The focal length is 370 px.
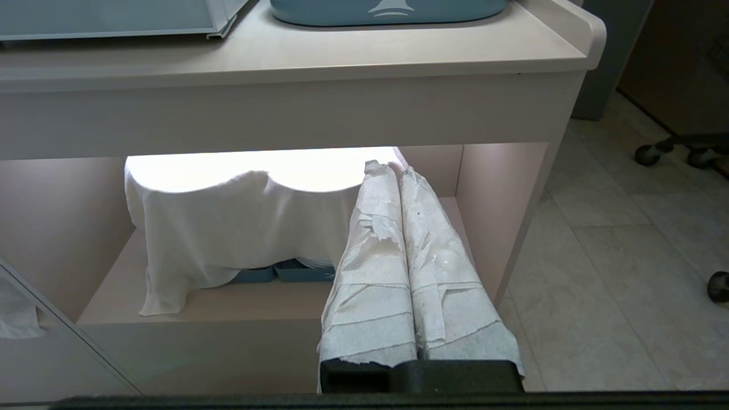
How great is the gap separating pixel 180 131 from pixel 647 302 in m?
1.420

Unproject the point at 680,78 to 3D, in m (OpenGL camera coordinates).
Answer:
(1.558, 0.632, -1.818)

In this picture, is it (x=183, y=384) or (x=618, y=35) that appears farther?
(x=618, y=35)

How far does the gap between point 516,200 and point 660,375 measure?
0.902 metres

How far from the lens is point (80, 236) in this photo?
742mm

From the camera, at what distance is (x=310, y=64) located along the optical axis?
38.5 centimetres

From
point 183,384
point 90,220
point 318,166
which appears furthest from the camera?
point 183,384

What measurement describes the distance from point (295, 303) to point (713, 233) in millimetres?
1603

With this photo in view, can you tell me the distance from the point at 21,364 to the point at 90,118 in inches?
29.99

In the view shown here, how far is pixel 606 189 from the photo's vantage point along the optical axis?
61.94 inches

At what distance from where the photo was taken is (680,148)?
1.770 metres

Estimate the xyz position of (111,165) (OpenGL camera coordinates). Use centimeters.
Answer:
(-58.4, 9.1, -84.1)

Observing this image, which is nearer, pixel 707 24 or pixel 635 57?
pixel 707 24

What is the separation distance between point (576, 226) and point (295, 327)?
1185 mm

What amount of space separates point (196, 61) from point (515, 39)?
1.175ft

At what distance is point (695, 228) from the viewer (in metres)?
1.409

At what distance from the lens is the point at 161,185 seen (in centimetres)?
64.8

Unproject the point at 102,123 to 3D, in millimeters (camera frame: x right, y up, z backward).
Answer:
(-307, 95, -426)

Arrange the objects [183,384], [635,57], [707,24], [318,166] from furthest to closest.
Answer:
[635,57] → [707,24] → [183,384] → [318,166]

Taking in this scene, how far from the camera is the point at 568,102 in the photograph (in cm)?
41.8

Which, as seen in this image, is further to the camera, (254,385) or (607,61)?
(607,61)

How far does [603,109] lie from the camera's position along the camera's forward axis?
2.014 m

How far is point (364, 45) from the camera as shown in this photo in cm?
42.2
